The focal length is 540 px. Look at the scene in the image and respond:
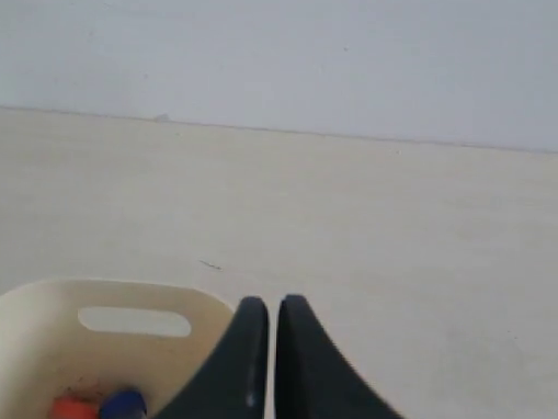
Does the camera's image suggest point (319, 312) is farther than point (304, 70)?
No

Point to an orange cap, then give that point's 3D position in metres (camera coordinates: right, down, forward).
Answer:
(71, 409), at (-0.154, 0.148, 0.410)

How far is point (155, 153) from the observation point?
0.673 metres

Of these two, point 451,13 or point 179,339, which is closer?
point 179,339

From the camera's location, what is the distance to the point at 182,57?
0.644m

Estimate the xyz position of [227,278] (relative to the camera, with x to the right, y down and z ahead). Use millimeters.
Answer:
(-51, 67, 535)

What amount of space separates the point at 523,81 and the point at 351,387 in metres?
0.621

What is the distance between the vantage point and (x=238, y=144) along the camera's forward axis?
690 mm

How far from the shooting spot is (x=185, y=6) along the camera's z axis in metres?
0.593

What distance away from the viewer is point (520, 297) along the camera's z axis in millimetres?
524

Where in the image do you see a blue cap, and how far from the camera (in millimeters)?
(123, 409), 413 millimeters

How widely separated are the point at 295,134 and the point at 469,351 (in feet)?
1.141

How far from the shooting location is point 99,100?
70.8 centimetres

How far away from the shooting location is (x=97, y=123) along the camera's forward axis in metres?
0.716

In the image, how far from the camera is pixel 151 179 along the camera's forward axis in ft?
2.094

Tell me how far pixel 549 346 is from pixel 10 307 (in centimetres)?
43.6

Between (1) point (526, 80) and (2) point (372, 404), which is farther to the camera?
(1) point (526, 80)

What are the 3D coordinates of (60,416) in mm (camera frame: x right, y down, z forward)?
(-162, 153, 410)

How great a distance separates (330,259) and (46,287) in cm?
28.5
